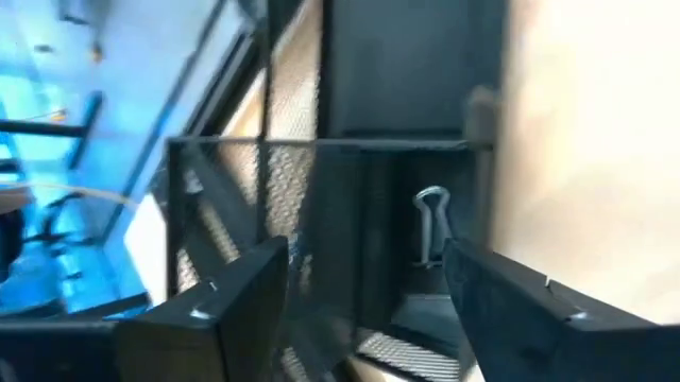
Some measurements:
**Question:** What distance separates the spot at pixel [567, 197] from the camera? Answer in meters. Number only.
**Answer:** 0.149

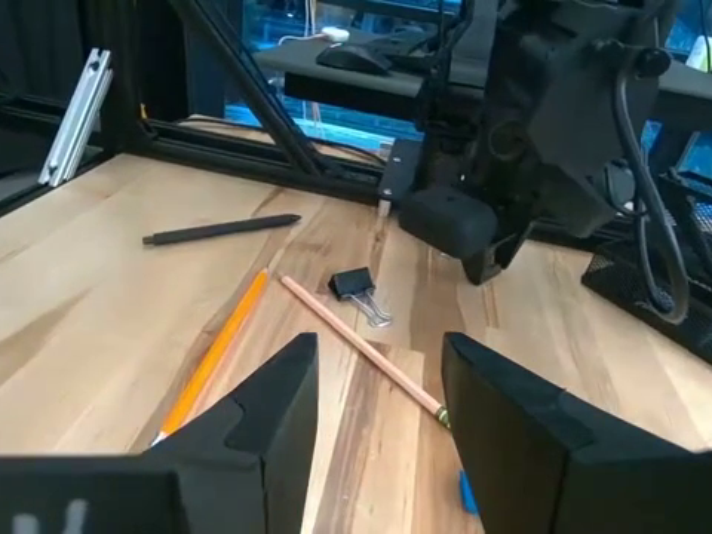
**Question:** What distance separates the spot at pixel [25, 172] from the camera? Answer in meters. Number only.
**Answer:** 0.461

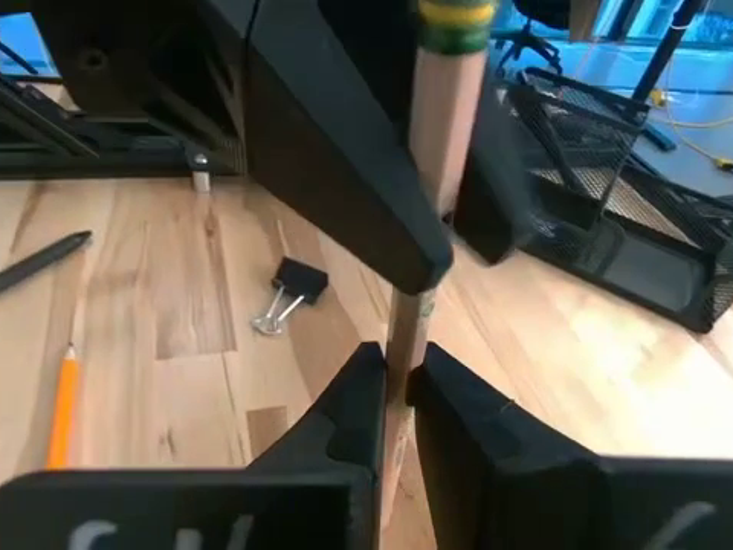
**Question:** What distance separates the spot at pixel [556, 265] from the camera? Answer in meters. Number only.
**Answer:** 0.381

